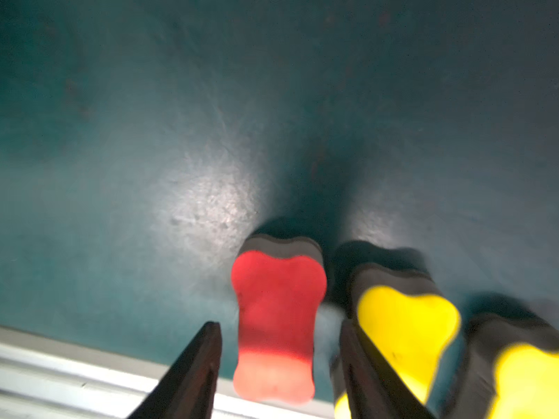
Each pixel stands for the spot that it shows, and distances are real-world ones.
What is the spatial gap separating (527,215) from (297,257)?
0.310 ft

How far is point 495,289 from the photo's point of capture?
109 millimetres

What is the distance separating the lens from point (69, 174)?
0.350 ft

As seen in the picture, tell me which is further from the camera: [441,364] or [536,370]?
[441,364]

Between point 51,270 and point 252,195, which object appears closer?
point 252,195

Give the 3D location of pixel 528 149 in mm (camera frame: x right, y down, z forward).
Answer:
(94, -21, 92)

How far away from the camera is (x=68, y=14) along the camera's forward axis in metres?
0.087

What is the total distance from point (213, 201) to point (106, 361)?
12.1cm

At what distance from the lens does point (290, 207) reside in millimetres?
104

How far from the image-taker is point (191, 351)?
7.5cm

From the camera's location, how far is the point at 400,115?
0.091 metres

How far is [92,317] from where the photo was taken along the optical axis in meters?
0.132

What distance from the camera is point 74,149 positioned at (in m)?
0.103

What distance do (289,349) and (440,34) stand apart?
0.125 meters

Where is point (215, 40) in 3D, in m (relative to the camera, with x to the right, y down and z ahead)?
(-0.025, -0.060, 0.087)

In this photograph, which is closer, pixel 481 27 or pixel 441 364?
pixel 481 27

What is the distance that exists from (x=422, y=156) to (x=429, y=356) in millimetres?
76

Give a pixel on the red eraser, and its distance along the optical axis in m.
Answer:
(276, 318), 0.098 m
